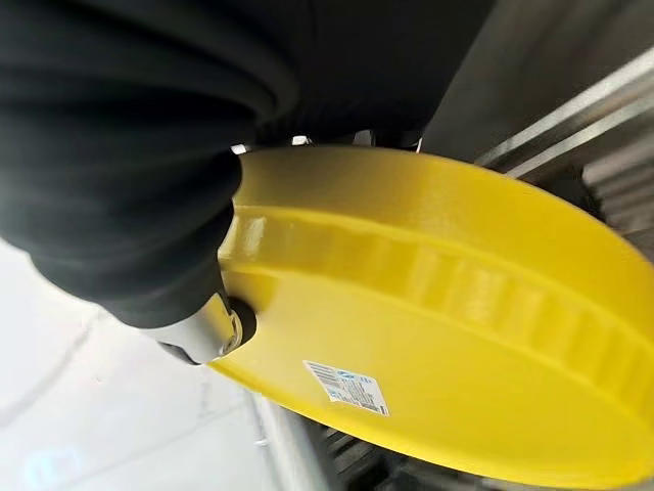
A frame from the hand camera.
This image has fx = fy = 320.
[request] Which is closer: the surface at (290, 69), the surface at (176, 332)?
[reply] The surface at (290, 69) is in front.
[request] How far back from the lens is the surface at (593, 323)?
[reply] Somewhere near 3.0 inches.
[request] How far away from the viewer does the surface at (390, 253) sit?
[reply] Depth: 3.0 inches.
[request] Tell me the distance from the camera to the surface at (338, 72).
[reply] That's 2.6 inches.
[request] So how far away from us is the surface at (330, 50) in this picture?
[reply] Maybe 2.4 inches.
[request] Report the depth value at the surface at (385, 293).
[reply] About 3.0 inches.
